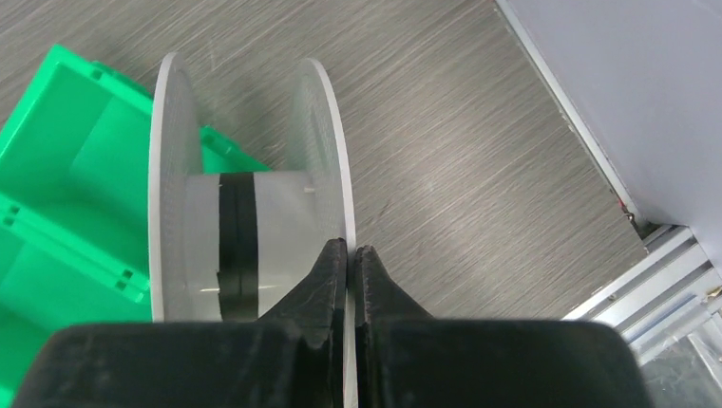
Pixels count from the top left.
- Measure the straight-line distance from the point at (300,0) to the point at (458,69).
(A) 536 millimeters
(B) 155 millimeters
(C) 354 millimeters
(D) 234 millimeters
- (B) 155 millimeters
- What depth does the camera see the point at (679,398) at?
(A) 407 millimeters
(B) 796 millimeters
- (A) 407 millimeters
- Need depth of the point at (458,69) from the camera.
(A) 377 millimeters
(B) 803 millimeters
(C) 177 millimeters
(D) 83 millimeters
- (A) 377 millimeters
